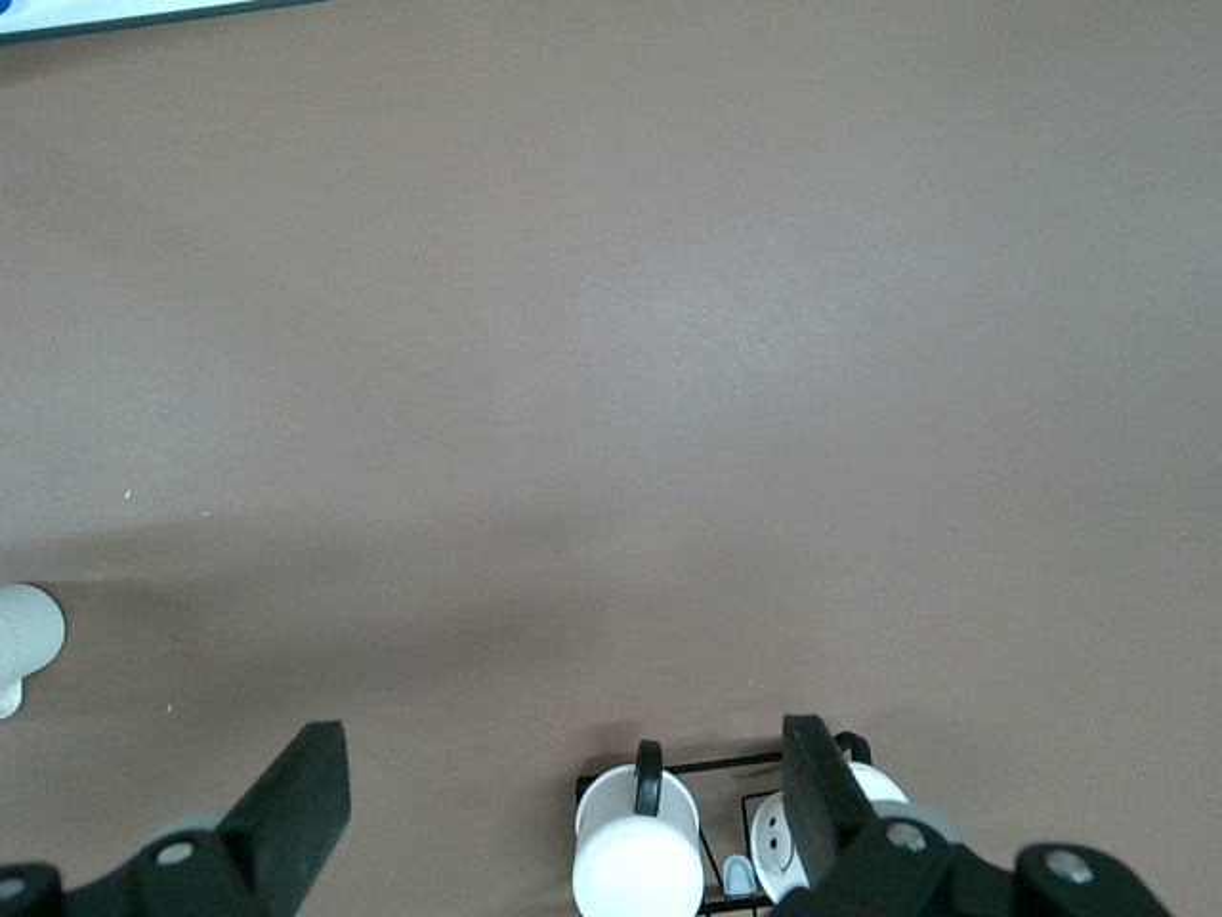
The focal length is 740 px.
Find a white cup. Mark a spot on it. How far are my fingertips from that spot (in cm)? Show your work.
Where the fingertips would meet: at (567, 730), depth ≈ 16.4 cm
White cup: at (638, 868), depth ≈ 47.1 cm
Forward = object depth − fingertip depth = 47.1 − 16.4 = 30.7 cm
Right of the fingertips ≈ 2.5 cm
Down from the fingertips ≈ 20.1 cm
Straight-line distance = √(forward² + right² + down²) = √(30.7² + 2.5² + 20.1²) = 36.8 cm
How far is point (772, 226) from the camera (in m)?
0.592
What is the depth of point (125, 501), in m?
0.609
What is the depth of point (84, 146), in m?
0.586
